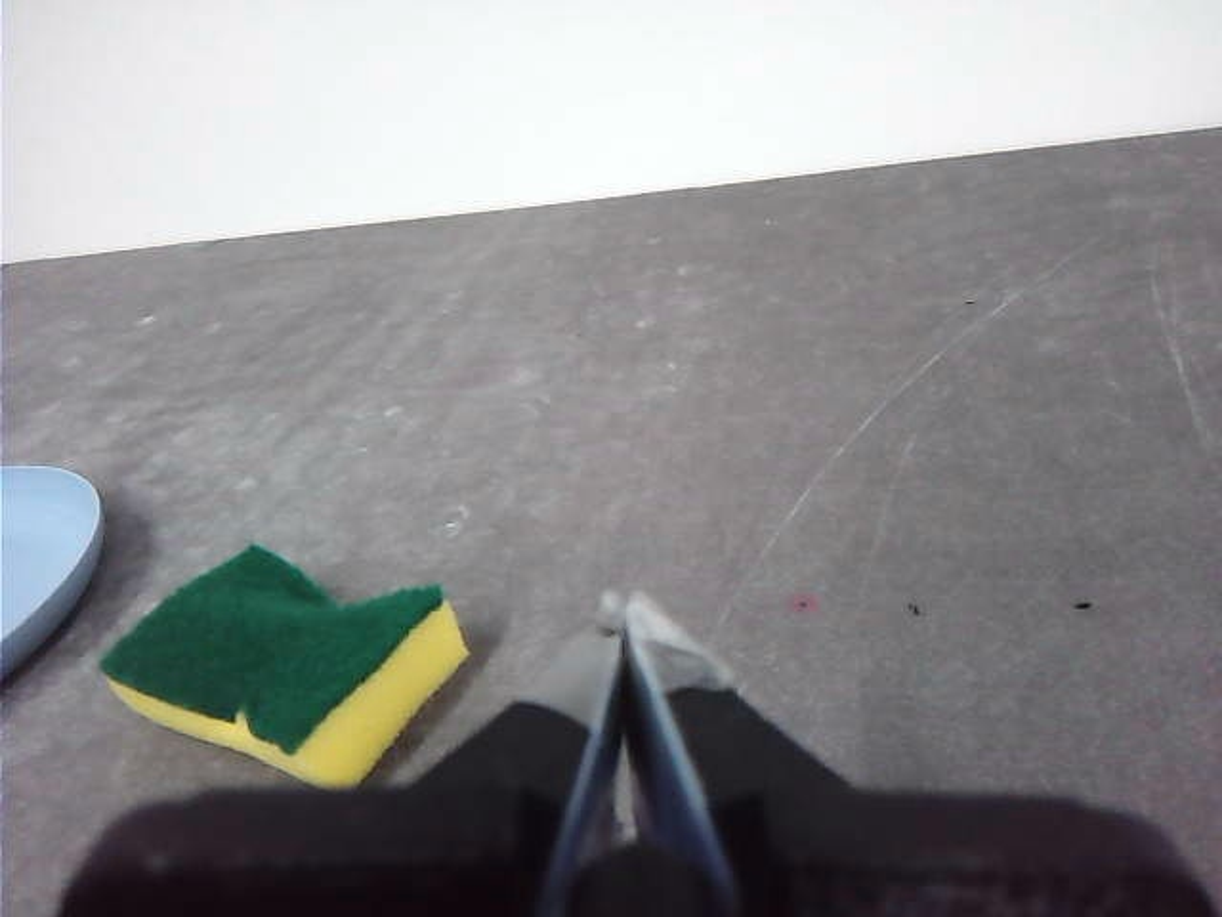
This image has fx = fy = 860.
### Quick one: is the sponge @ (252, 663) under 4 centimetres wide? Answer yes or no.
no

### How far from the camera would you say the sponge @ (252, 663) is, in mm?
About 278 millimetres from the camera.

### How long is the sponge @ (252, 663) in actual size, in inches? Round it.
Around 4 inches long.

